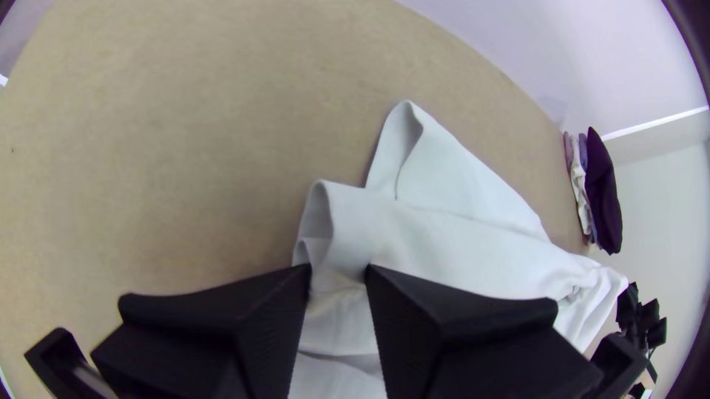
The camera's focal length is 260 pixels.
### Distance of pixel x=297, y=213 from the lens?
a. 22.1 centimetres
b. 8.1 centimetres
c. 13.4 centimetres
c

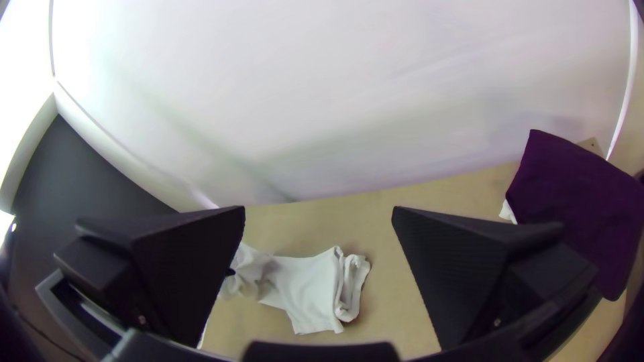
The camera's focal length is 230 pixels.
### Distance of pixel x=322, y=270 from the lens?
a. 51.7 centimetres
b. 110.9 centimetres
a

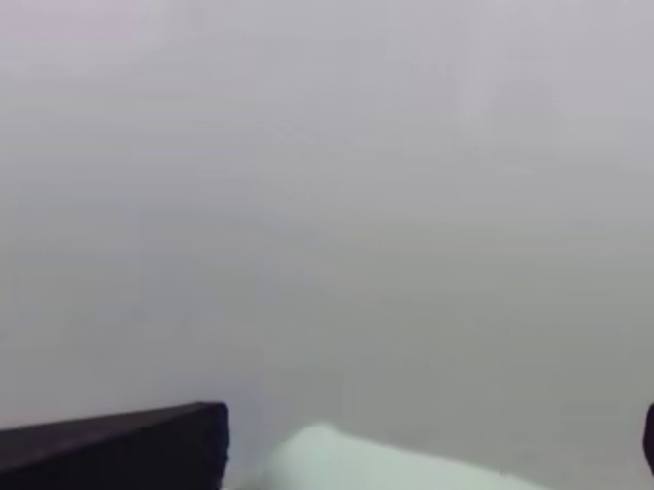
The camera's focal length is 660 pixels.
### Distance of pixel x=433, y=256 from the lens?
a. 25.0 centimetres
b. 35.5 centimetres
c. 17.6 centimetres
a

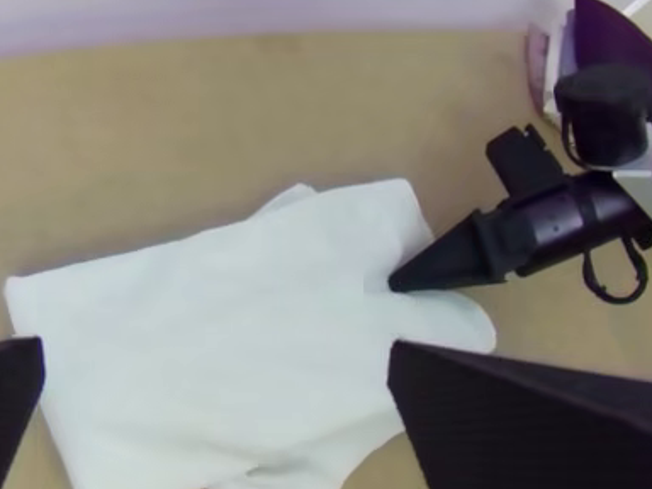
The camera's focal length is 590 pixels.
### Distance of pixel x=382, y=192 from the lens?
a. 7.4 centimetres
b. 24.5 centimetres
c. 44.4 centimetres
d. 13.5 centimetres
c

